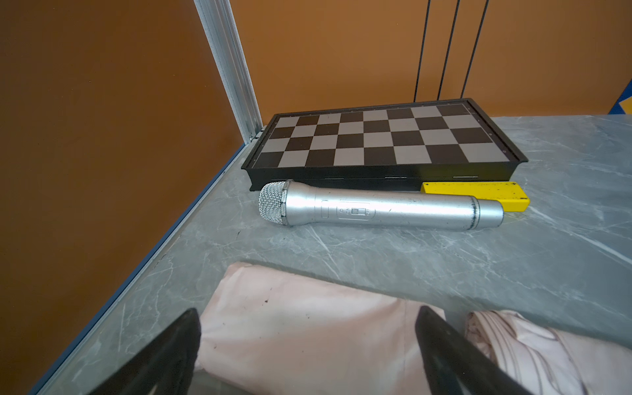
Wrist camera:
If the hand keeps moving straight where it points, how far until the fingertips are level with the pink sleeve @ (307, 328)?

I'd say 0.040 metres.

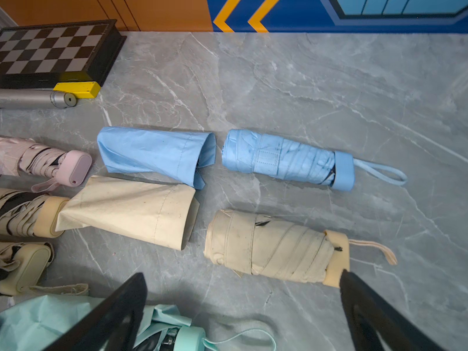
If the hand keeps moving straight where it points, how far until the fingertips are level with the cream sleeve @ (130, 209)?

I'd say 0.141 metres.

